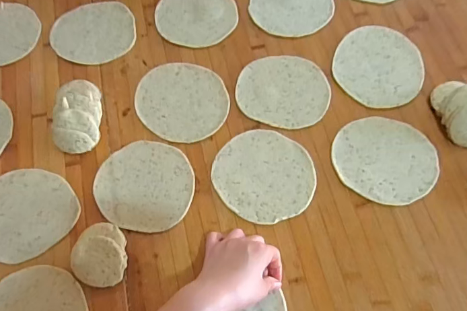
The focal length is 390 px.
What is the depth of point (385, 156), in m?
0.52
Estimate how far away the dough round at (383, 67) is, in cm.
58.1
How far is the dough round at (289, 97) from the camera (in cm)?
57.4
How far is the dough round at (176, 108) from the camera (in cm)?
57.7
